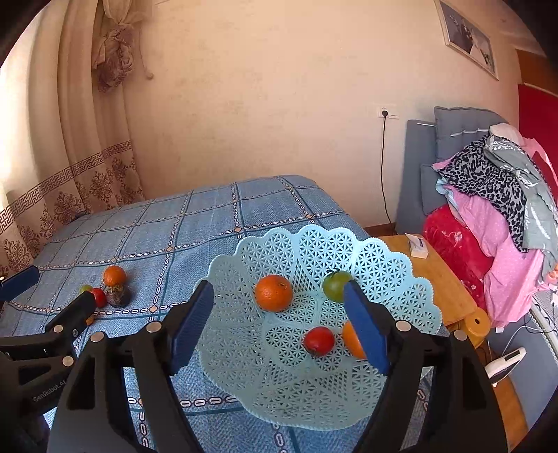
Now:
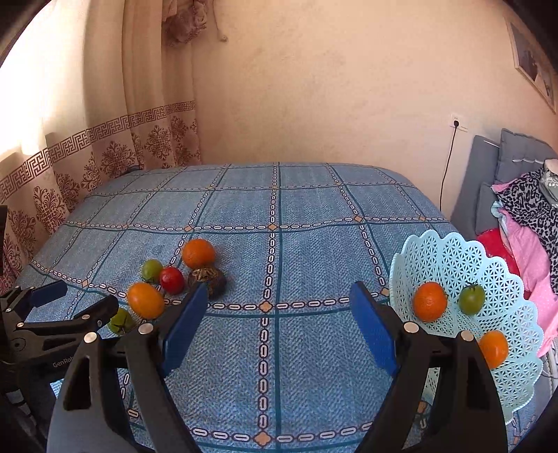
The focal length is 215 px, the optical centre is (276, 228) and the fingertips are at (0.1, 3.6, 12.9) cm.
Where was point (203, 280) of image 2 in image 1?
[113, 294]
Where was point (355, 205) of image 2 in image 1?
[239, 218]
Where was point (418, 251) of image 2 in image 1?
[263, 249]
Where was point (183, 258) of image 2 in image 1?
[104, 281]
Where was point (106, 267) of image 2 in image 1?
[61, 296]
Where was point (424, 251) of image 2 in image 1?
[273, 248]
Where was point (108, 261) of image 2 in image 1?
[62, 292]
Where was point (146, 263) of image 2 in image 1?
[82, 288]
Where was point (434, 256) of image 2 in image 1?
[289, 251]
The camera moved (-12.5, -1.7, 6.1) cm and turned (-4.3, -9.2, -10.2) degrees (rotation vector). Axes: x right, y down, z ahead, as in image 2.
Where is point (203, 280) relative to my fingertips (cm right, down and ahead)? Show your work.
Same point in image 1: (113, 294)
Lens distortion: too large to triangulate
Depth by eye ~ 20.2 cm
Right of the camera ~ -7.3 cm
Down from the camera ~ 5.2 cm
Offset = (right, down, depth) - fingertips = (-7.3, 5.2, 20.2) - (0.1, 3.6, 12.9) = (-7.4, 1.6, 7.3) cm
Is that point where the fingertips would close? no
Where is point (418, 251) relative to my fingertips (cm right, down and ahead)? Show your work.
Same point in image 1: (263, 249)
Lens distortion: too large to triangulate
Depth by eye ~ 18.6 cm
Right of the camera ~ 14.7 cm
Down from the camera ~ 2.4 cm
Offset = (right, down, depth) - fingertips = (14.7, 2.4, 18.6) - (0.1, 3.6, 12.9) = (14.6, -1.2, 5.7) cm
Is that point where the fingertips would close? no
